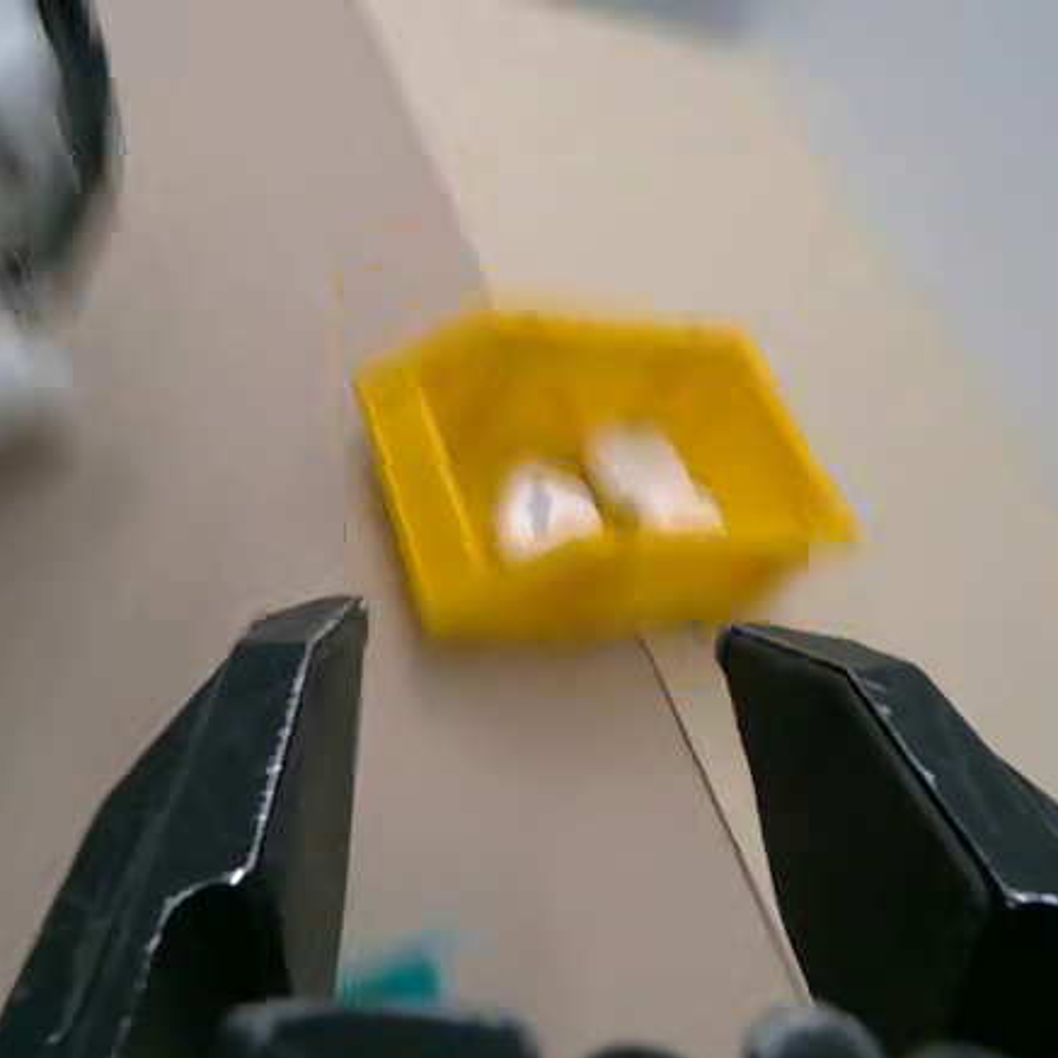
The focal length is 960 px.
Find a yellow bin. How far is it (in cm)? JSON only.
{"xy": [507, 388], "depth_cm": 38.2}
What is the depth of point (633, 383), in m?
0.408
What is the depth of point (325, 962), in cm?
7.1
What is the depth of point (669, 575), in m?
0.344
